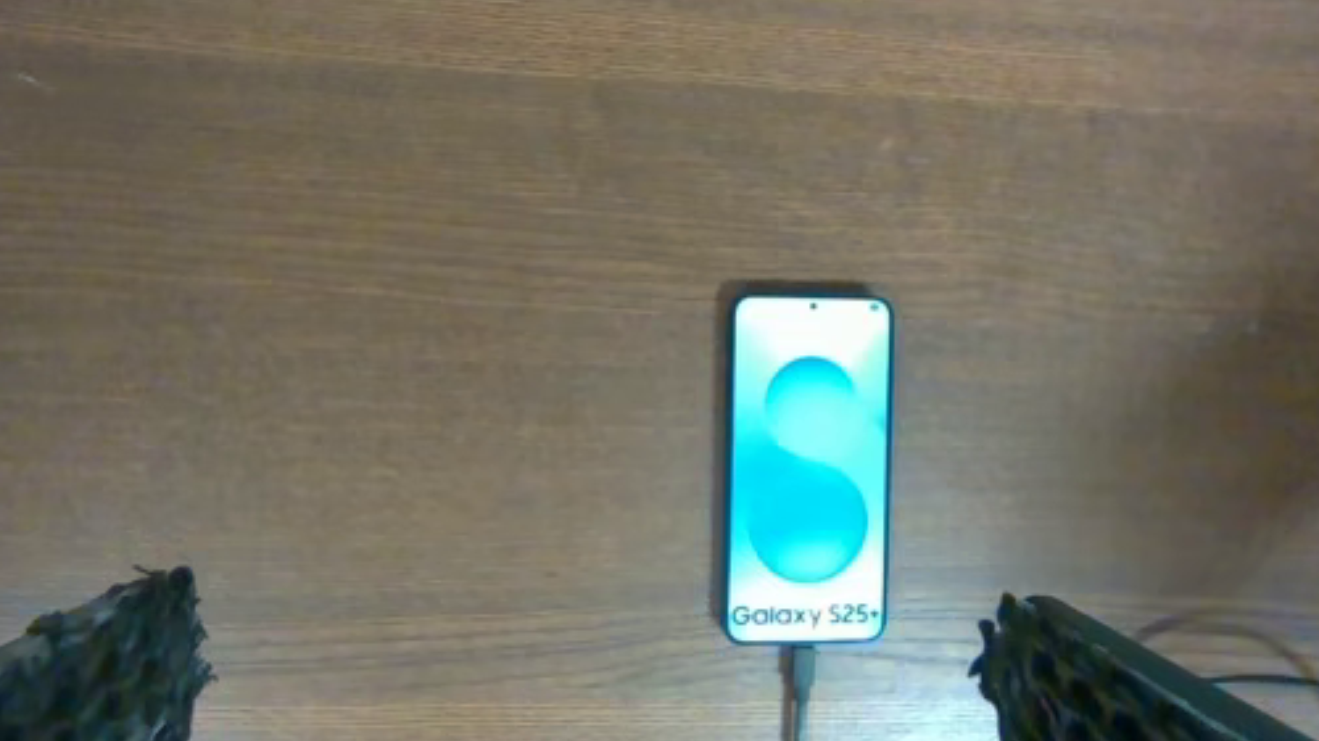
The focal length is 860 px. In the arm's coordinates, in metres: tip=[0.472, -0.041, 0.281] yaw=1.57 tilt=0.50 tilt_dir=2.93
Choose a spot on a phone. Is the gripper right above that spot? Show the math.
Phone: pixel (811, 341)
Spot straight below the gripper: (534, 431)
Gap right in the picture ≈ 0.124 m
Gap up in the picture ≈ 0.041 m
Picture right, in the arm's axes = (cos(yaw), sin(yaw)) = (cos(1.57), sin(1.57)) = (0.001, 1.000)
Picture up, in the arm's axes = (-sin(yaw), cos(yaw)) = (-1.000, 0.001)
Move = gap right × picture right + gap up × picture up = 0.124 × (0.001, 1.000) + 0.041 × (-1.000, 0.001) = (-0.041, 0.124) m
Goal = tip + move = (0.472, -0.041) + (-0.041, 0.124) = (0.431, 0.083) m
Distance to move = √((-0.041)² + 0.124²) = 0.131 m
Lined up (within 0.02 m)? 0.131 ≥ 0.02, so no
